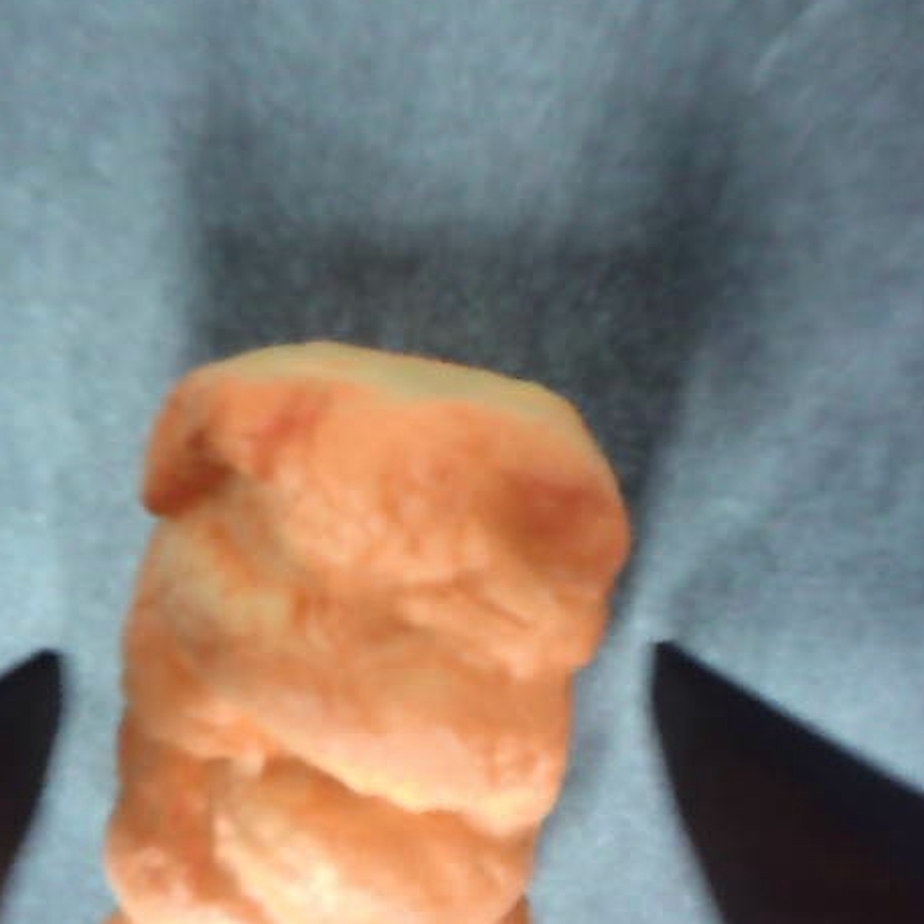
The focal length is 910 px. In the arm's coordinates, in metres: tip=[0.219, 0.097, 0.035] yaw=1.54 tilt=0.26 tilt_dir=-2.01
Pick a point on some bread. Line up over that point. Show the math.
Bread: pixel (369, 681)
Going straight down, the gripper lands at: (361, 674)
Error right in the picture: about 0.007 m
Error up in the picture: about 0.017 m
Picture right, in the arm's axes = (cos(yaw), sin(yaw)) = (cos(1.54), sin(1.54)) = (0.031, 1.000)
Picture up, in the arm's axes = (-sin(yaw), cos(yaw)) = (-1.000, 0.031)
Move = error right * picture right + error up * picture up = 0.007 * (0.031, 1.000) + 0.017 * (-1.000, 0.031) = (-0.017, 0.008) m
Target = tip + move = (0.219, 0.097) + (-0.017, 0.008) = (0.202, 0.105) m
Distance to move = sqrt((-0.017)^2 + 0.008^2) = 0.019 m
Lined up to begin with (within 0.02 m)? 0.019 < 0.02, so yes
